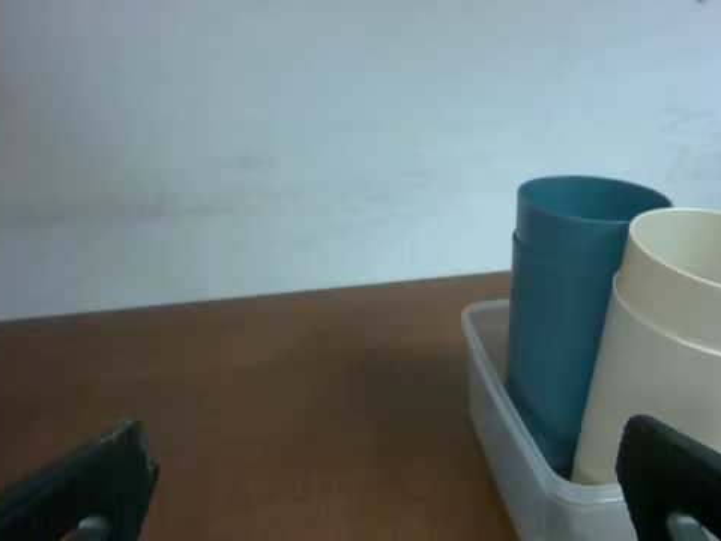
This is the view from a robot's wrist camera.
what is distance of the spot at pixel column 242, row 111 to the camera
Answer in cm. About 54.4 cm.
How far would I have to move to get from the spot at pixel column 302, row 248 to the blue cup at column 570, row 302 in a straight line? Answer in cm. About 39.4 cm.
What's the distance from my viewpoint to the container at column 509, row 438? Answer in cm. About 27.7 cm.
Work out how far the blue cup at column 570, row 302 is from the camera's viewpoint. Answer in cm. About 28.1 cm.
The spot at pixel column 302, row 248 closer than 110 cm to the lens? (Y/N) Y.
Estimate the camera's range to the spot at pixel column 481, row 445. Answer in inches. About 15.0 in.
